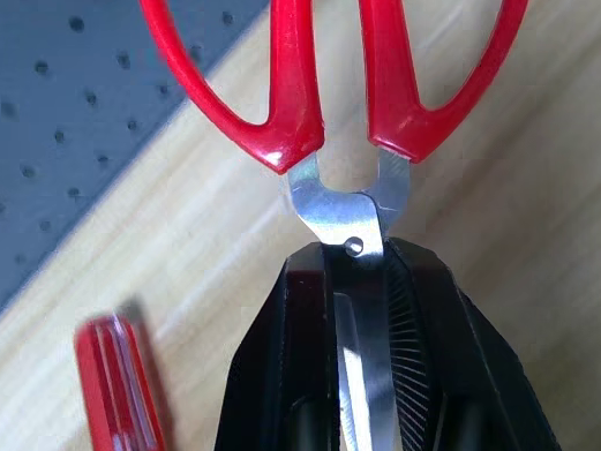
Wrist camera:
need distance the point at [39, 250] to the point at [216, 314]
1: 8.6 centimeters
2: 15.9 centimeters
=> 2
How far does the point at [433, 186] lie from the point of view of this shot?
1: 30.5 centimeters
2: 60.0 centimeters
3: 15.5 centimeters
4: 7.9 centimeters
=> 3
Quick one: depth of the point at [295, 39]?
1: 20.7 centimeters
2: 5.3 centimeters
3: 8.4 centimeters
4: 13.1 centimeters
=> 3
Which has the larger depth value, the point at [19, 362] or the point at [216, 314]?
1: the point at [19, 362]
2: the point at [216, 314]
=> 1
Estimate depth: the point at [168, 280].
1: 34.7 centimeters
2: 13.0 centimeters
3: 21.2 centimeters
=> 3
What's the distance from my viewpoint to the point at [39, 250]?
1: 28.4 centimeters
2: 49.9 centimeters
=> 1
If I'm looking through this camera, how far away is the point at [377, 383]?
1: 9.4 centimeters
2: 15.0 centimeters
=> 1
